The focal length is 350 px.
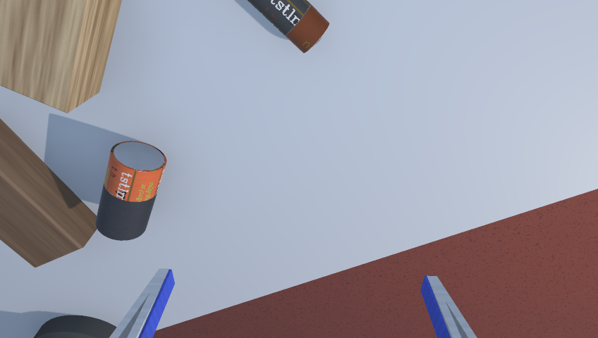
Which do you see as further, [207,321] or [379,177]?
[207,321]

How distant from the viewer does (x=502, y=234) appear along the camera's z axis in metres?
1.078

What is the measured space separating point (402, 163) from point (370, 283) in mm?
1033

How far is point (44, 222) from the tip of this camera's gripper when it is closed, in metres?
0.209

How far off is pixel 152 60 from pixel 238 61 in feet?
0.166

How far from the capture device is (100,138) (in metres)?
0.231

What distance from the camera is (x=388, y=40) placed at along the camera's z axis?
0.202 m

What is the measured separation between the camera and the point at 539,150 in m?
0.241

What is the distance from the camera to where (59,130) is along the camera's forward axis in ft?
0.747

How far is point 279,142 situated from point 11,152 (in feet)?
0.558

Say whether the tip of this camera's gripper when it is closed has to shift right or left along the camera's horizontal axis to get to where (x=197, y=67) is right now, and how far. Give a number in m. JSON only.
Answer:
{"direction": "left", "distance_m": 0.061}

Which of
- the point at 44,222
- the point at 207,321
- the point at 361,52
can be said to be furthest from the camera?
the point at 207,321

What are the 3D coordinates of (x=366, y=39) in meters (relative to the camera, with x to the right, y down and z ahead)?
(0.040, -0.076, 0.201)

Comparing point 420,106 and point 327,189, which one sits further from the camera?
point 327,189

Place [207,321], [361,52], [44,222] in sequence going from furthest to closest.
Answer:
1. [207,321]
2. [44,222]
3. [361,52]

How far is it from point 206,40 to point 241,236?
0.491ft

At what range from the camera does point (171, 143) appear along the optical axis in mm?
234

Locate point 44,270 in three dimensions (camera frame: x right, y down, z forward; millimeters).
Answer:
(-216, 86, 293)

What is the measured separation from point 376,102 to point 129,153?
0.522 feet

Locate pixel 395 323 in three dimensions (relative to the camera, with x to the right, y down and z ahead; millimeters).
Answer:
(361, 581, 1297)

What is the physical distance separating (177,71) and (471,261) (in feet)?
3.891

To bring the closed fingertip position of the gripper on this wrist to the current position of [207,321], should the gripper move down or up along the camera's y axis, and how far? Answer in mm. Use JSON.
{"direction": "down", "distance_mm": 530}

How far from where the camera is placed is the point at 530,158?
244mm

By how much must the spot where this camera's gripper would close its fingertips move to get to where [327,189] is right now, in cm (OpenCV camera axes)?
(2.1, -1.8, 15.3)

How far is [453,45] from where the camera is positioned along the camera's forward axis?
0.669ft

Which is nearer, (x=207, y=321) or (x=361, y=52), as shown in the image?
(x=361, y=52)

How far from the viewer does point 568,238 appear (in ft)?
3.579
